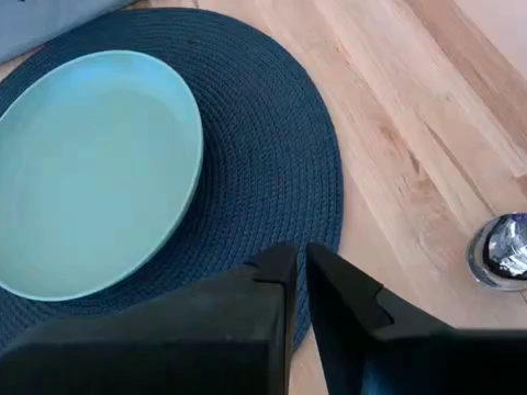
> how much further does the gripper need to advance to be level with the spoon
The fingertips would draw even with the spoon after a forward move of 7.2 centimetres.
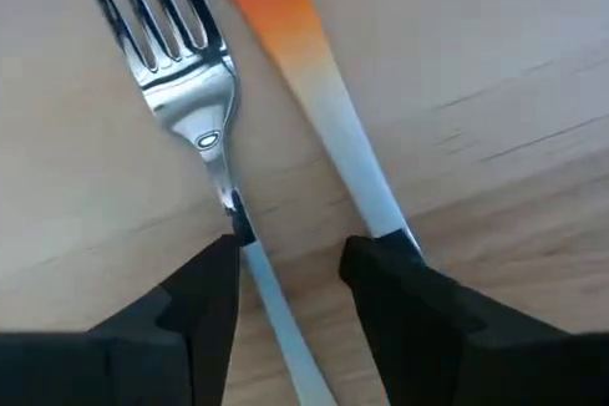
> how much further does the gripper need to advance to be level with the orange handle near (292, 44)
The fingertips would draw even with the orange handle near (292, 44) after a forward move of 1.1 centimetres.
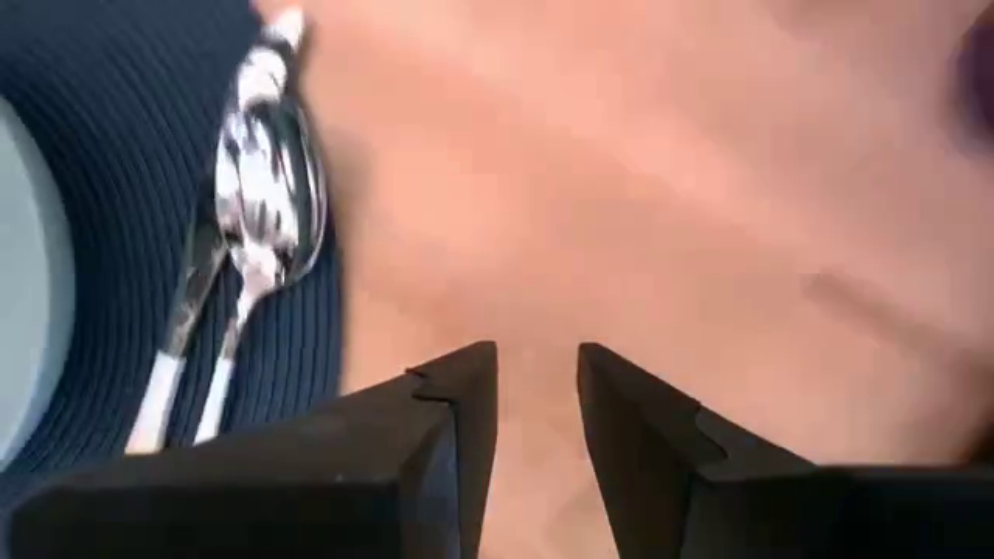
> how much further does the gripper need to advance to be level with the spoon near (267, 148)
The fingertips would draw even with the spoon after a forward move of 8.4 centimetres.
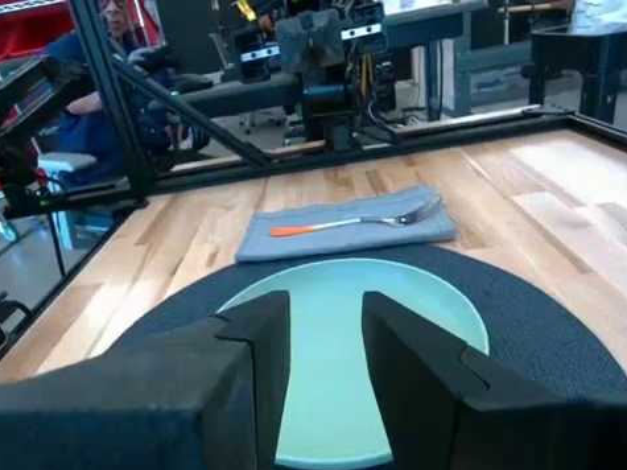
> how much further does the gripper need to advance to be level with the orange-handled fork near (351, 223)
The fingertips would draw even with the orange-handled fork near (351, 223) after a forward move of 38.5 centimetres.
